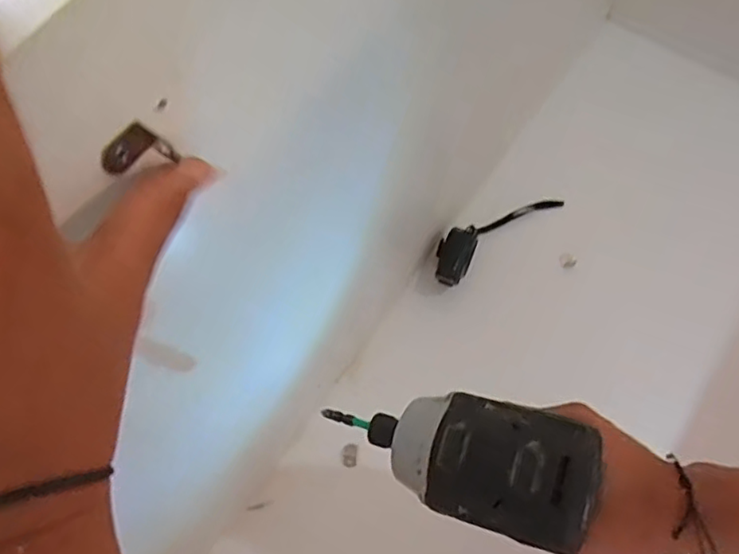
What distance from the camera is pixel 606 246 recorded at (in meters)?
0.966

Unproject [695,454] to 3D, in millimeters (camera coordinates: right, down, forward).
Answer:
(570, 310, 1078)

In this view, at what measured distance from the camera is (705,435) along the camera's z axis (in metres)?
1.068

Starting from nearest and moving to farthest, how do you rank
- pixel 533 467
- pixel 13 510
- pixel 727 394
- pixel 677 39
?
1. pixel 13 510
2. pixel 533 467
3. pixel 677 39
4. pixel 727 394

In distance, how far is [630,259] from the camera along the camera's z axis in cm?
97.6

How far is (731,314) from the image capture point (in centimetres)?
97.7

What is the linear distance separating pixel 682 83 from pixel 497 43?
25.0 cm

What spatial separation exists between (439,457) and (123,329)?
6.76 inches

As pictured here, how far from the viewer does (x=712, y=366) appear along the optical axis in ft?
3.362

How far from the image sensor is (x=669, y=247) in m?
0.951

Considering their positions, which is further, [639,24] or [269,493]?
[639,24]

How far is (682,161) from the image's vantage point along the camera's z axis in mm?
867

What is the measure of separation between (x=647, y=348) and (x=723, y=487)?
76.0 cm

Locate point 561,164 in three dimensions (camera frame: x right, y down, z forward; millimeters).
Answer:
(280, -165, 903)

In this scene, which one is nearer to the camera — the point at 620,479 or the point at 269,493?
the point at 620,479

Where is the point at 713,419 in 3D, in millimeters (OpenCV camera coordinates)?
(589, 245, 1055)

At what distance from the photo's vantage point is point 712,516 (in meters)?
0.326

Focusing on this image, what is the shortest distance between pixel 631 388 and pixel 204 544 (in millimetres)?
787

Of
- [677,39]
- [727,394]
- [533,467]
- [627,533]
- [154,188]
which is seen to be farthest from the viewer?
[727,394]

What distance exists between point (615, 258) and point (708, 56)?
1.038ft

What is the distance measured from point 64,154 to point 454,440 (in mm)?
519

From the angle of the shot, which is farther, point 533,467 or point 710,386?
point 710,386

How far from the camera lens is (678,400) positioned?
3.498 feet
